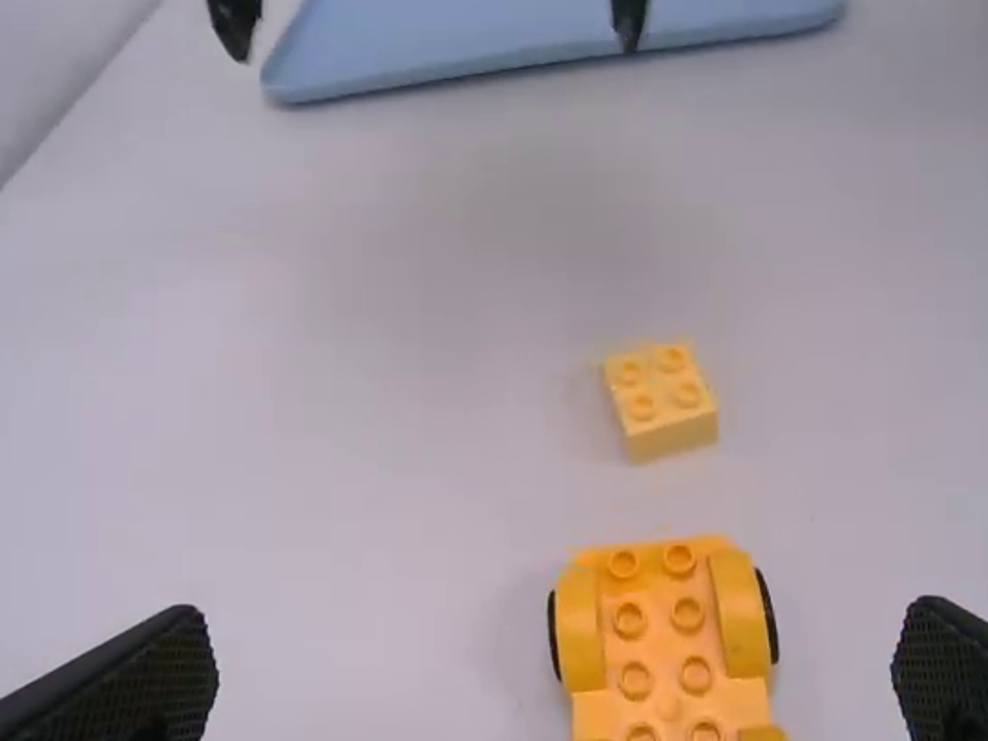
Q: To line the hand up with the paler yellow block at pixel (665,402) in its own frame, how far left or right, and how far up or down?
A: 38 mm to the right, then 42 mm down
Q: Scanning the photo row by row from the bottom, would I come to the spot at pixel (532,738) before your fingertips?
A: yes
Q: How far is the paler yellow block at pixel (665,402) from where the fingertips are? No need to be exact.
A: approximately 158 mm
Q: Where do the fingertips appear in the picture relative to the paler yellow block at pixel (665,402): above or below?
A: below
